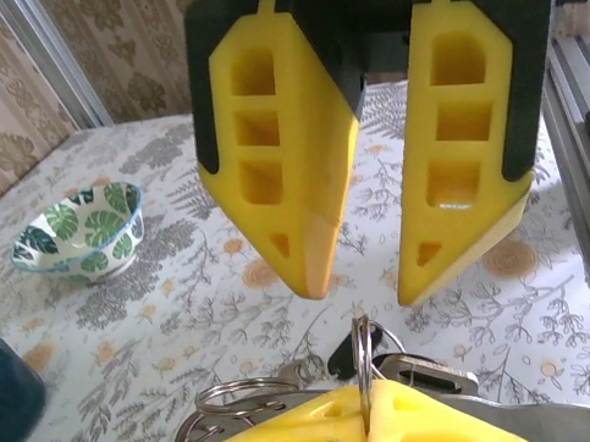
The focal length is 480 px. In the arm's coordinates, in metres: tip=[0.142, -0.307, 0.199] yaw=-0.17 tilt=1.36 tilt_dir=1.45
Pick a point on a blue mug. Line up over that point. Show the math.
Blue mug: at (4, 391)
Where the gripper would land: below the image
Error right in the image ≈ -0.281 m
Error up in the image ≈ 0.129 m
Image right, in the arm's axes = (cos(yaw), sin(yaw)) = (cos(-0.17), sin(-0.17)) = (0.986, -0.169)
Image up, in the arm's axes = (-sin(yaw), cos(yaw)) = (0.169, 0.986)
Move = error right * image right + error up * image up = -0.281 * (0.986, -0.169) + 0.129 * (0.169, 0.986) = (-0.255, 0.175) m
New position = tip + move = (0.142, -0.307) + (-0.255, 0.175) = (-0.113, -0.132) m
Length of the move = sqrt((-0.255)^2 + 0.175^2) = 0.309 m
Lined up before moving (within 0.02 m)? 0.309 >= 0.02, so no
